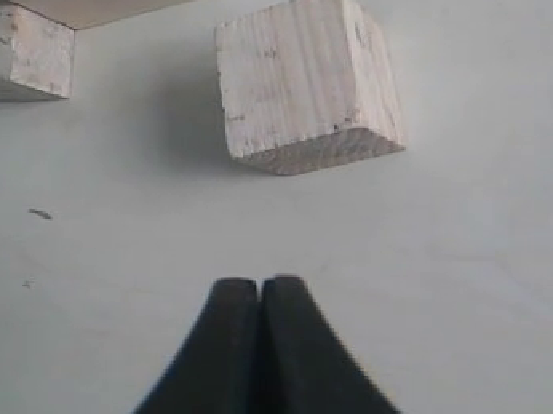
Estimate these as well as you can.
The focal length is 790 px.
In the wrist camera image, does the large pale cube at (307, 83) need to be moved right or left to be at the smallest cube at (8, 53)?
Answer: Left.
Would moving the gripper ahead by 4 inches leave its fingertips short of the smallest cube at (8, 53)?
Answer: Yep.
